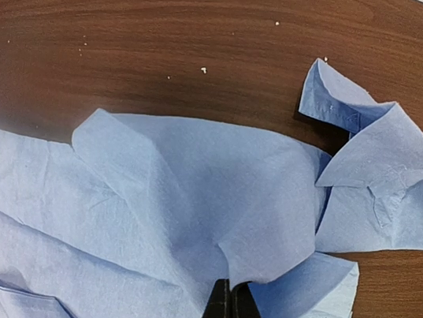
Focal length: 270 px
In the depth comparison of the surface at <17, 29> and the surface at <292, 68>, the closer one is the surface at <292, 68>.
From where the picture was taken, the surface at <151, 313> is about 194 mm away.
The difference in camera distance, the surface at <208, 40> minus the surface at <308, 180>, is 50 mm.
Judging by eye, the surface at <125, 109> is 229 mm from the camera.
The camera depth at the surface at <347, 302> is 175 mm.
